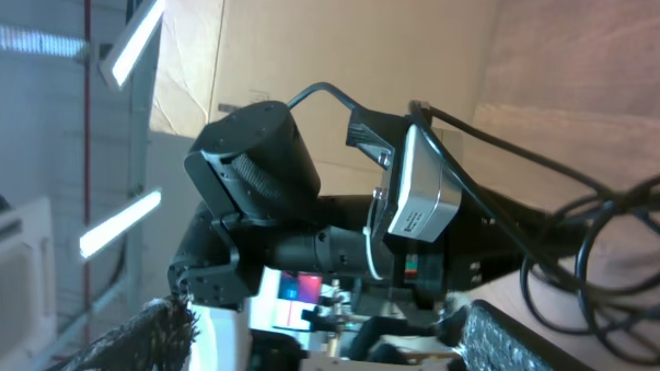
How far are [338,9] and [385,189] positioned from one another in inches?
33.48

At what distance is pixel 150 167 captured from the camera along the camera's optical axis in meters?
3.744

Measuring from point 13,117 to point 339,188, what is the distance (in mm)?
3425

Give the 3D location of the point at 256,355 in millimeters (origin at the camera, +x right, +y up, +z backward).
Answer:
(-90, -208, -436)

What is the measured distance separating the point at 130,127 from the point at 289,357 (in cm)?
389.3

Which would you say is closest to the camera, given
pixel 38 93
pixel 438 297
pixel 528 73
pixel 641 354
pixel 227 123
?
pixel 438 297

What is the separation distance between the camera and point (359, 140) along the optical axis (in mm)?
185

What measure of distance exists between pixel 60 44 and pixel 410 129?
4321 millimetres

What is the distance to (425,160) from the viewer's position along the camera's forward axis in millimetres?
157

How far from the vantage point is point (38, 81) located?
10.619 ft

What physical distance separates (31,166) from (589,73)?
3.994m

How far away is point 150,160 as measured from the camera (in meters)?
3.729

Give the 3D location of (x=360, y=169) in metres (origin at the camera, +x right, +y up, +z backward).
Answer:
(0.084, 0.045, -0.978)

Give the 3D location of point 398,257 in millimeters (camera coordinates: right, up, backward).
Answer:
(39, -41, -200)

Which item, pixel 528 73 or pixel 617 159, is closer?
pixel 617 159

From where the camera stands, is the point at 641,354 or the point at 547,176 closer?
the point at 641,354

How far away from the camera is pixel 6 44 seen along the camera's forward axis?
2.951 meters

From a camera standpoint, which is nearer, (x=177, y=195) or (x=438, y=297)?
(x=438, y=297)

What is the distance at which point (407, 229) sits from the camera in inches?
6.68

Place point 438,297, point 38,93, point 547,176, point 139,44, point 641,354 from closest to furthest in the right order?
point 438,297 < point 641,354 < point 547,176 < point 38,93 < point 139,44

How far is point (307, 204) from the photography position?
22.5 centimetres

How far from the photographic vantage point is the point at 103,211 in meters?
3.772

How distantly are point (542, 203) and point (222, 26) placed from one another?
83.9cm
